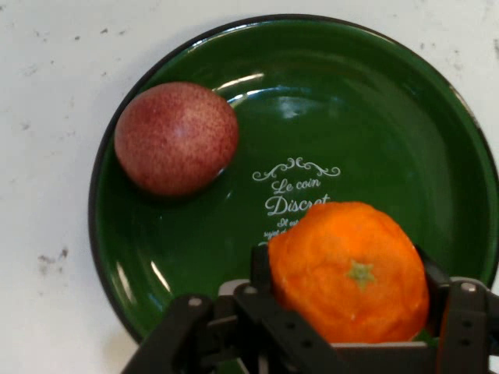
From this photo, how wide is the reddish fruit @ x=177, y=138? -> around 6.4 centimetres
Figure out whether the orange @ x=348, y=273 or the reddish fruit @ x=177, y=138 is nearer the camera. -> the orange
